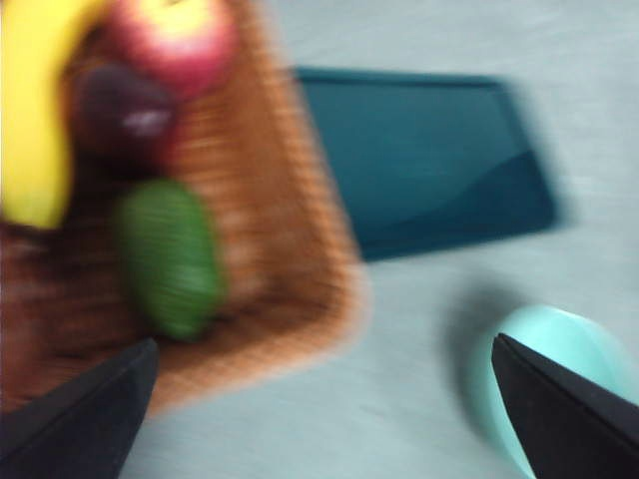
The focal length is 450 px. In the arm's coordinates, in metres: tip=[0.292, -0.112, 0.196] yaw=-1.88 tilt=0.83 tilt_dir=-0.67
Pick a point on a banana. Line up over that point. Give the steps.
Banana: at (43, 30)
Where the gripper would land: (225, 397)
Error right in the image: about -0.124 m
Error up in the image: about 0.182 m
Image right, in the arm's axes = (cos(yaw), sin(yaw)) = (cos(-1.88), sin(-1.88)) = (-0.304, -0.953)
Image up, in the arm's axes = (-sin(yaw), cos(yaw)) = (0.953, -0.304)
Move = error right * image right + error up * image up = -0.124 * (-0.304, -0.953) + 0.182 * (0.953, -0.304) = (0.211, 0.063) m
Goal = tip + move = (0.292, -0.112) + (0.211, 0.063) = (0.503, -0.049) m
Length of the move = sqrt(0.211^2 + 0.063^2) = 0.220 m
Lined up to begin with (within 0.02 m)? 0.220 >= 0.02, so no
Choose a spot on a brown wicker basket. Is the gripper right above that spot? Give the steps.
Brown wicker basket: at (250, 159)
Where the gripper would land: (225, 397)
Error right in the image: about -0.003 m
Error up in the image: about 0.146 m
Image right, in the arm's axes = (cos(yaw), sin(yaw)) = (cos(-1.88), sin(-1.88)) = (-0.304, -0.953)
Image up, in the arm's axes = (-sin(yaw), cos(yaw)) = (0.953, -0.304)
Move = error right * image right + error up * image up = -0.003 * (-0.304, -0.953) + 0.146 * (0.953, -0.304) = (0.140, -0.042) m
Goal = tip + move = (0.292, -0.112) + (0.140, -0.042) = (0.432, -0.154) m
Length of the move = sqrt(0.140^2 + (-0.042)^2) = 0.146 m
Lined up (within 0.02 m)? 0.146 >= 0.02, so no
